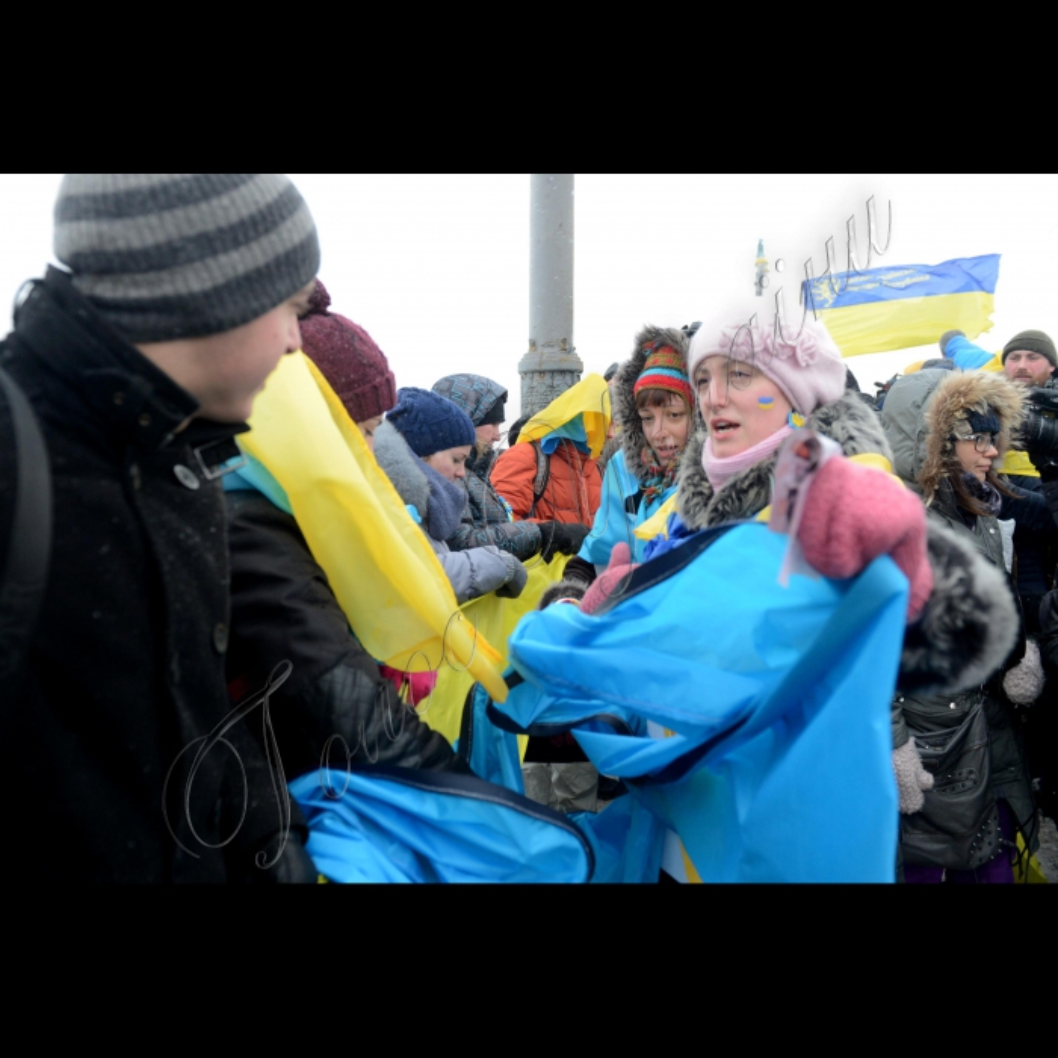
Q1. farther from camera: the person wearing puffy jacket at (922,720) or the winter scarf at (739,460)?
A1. The person wearing puffy jacket

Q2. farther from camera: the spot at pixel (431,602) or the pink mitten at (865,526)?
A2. The spot at pixel (431,602)

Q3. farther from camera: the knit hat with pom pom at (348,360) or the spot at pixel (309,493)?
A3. The knit hat with pom pom at (348,360)

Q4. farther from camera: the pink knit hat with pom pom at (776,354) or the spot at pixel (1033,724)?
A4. The spot at pixel (1033,724)

